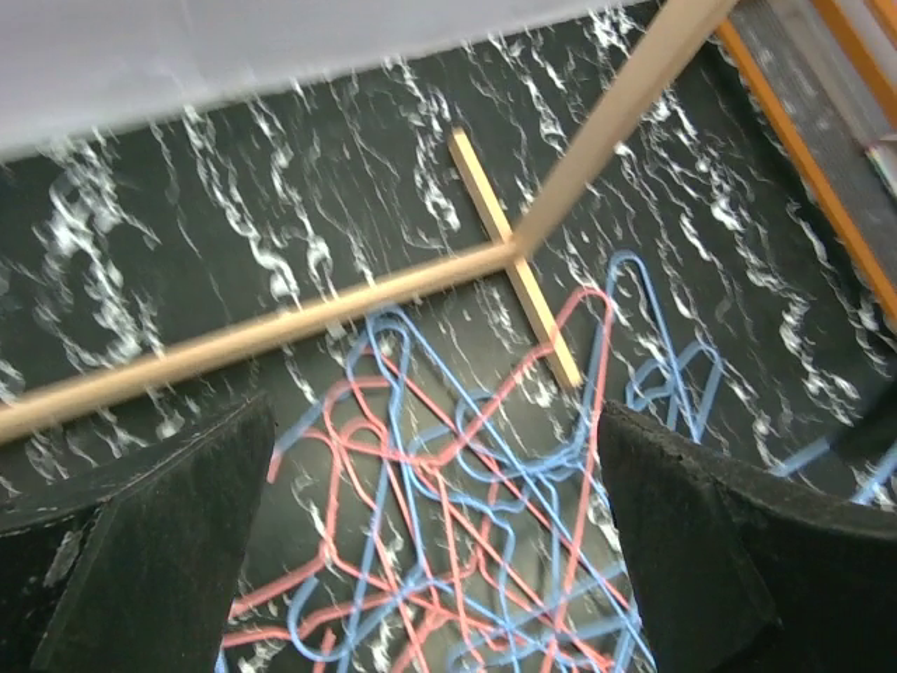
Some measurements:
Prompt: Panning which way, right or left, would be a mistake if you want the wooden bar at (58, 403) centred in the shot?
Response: right

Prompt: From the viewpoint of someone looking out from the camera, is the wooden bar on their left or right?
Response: left

